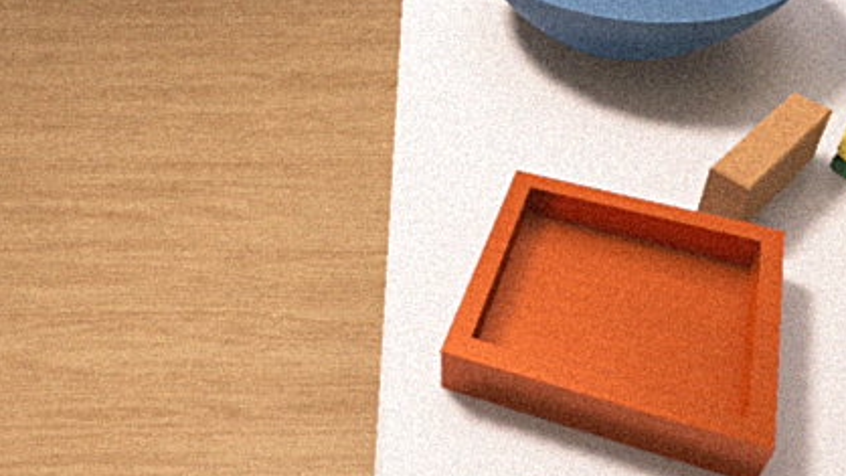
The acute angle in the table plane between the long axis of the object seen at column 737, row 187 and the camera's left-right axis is 43 degrees.
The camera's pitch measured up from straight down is 42 degrees.
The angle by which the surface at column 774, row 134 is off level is 0 degrees.
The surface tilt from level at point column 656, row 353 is 0 degrees.
